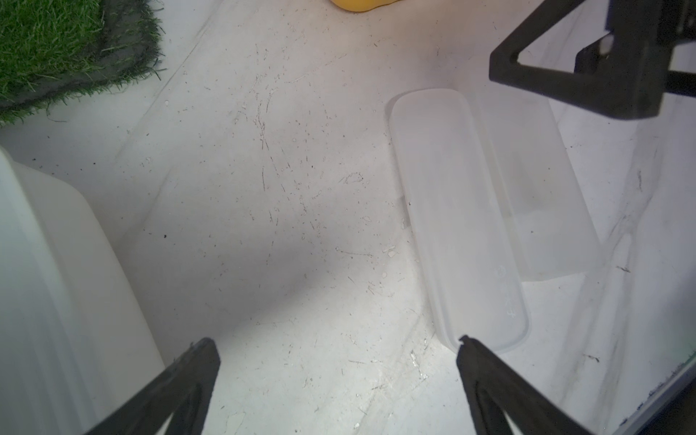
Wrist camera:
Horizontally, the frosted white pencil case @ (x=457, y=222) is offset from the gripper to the right.
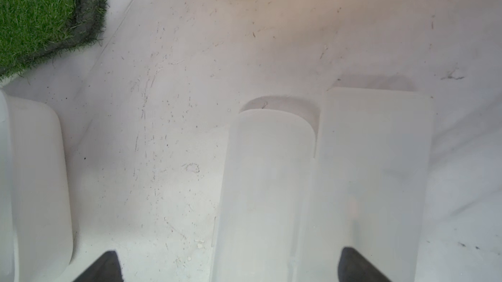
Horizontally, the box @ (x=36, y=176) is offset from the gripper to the left.
